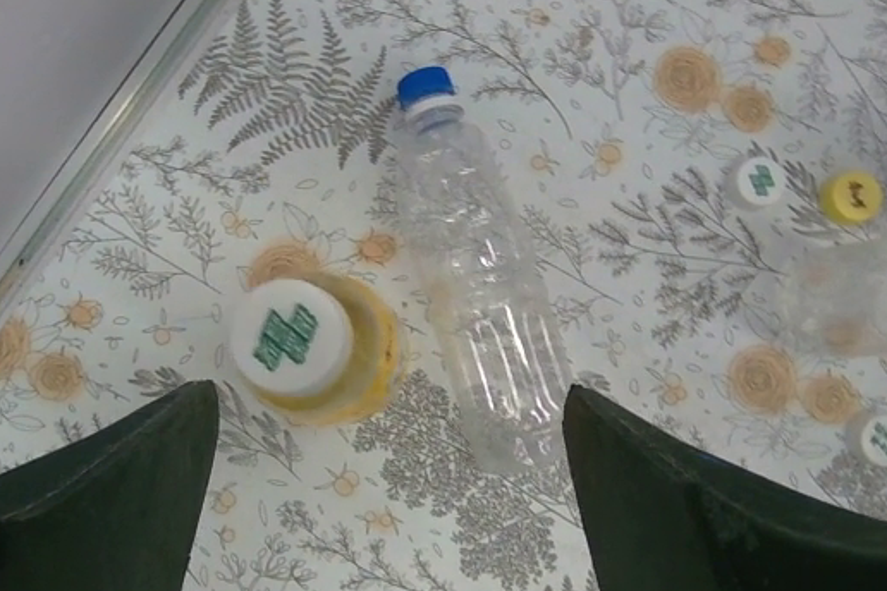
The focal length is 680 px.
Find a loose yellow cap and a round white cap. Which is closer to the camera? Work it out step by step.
Loose yellow cap: at (851, 198), depth ≈ 38.2 cm
Round white cap: at (291, 341), depth ≈ 16.8 cm
Compare the depths: 16.8 < 38.2
Closer: round white cap
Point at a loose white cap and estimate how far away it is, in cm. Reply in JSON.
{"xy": [755, 181], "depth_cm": 38.2}
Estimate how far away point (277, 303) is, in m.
0.169
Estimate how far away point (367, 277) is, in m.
0.388
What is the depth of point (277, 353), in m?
0.167
